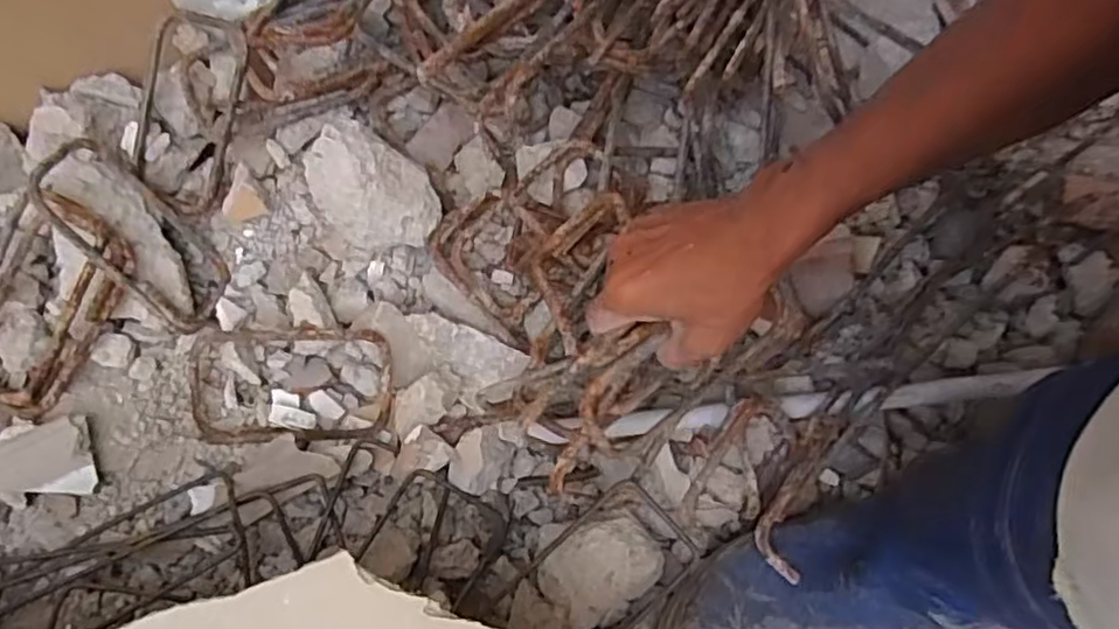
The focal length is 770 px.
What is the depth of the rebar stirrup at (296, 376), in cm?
56.8
